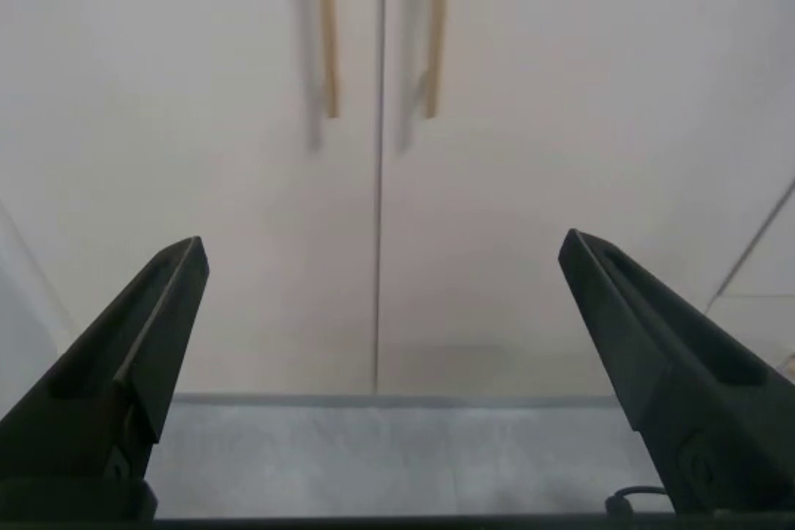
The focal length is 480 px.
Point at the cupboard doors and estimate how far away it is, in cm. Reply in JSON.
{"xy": [545, 221], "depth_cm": 50.8}
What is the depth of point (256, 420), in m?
0.859
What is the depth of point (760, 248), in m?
0.528
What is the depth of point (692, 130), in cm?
43.3
